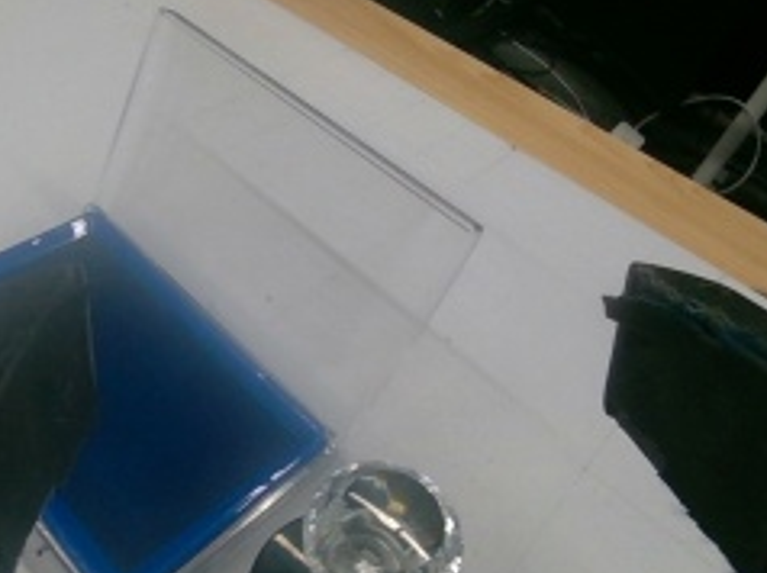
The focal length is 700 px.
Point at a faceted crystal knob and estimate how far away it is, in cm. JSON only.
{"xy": [378, 529], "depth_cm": 14.7}
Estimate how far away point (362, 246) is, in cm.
21.9
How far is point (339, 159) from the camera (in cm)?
21.2
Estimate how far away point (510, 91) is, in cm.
46.0
